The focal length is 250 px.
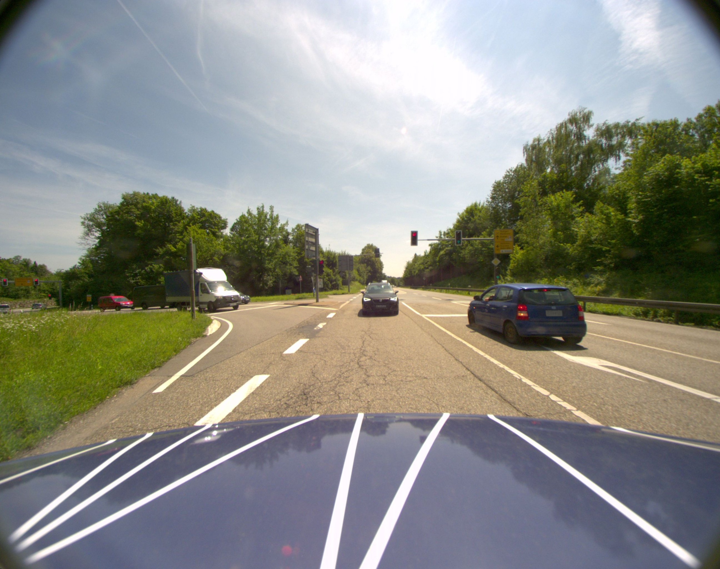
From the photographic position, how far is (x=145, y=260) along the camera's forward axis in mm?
53954

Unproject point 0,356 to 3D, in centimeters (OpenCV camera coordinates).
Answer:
(-826, 157, 579)

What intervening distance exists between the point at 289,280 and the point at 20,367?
48583 millimetres

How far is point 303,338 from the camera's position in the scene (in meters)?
7.95

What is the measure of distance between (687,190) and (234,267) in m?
54.3

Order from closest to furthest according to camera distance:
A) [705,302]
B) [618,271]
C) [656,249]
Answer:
1. [705,302]
2. [656,249]
3. [618,271]

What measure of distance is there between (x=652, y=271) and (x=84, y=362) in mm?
23827

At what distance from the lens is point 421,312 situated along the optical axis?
1303cm

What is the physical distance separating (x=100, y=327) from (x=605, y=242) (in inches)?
1125

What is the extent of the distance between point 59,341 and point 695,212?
24954mm

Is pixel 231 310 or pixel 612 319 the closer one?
pixel 612 319

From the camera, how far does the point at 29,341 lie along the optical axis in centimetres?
641

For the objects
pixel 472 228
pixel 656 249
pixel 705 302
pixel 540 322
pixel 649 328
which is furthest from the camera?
pixel 472 228

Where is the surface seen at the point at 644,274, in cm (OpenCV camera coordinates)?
(1543, -71, 1377)

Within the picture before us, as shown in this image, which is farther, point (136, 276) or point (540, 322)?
point (136, 276)

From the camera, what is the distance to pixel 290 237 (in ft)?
204

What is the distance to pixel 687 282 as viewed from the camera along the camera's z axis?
36.0 feet

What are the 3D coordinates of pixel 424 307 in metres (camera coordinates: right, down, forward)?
(3.82, 1.25, 15.24)

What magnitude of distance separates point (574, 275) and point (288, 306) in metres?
21.4

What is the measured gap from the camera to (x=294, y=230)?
198 ft

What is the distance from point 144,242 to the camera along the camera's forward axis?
186 ft

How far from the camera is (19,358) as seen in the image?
19.6ft

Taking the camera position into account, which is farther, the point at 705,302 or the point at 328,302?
the point at 328,302
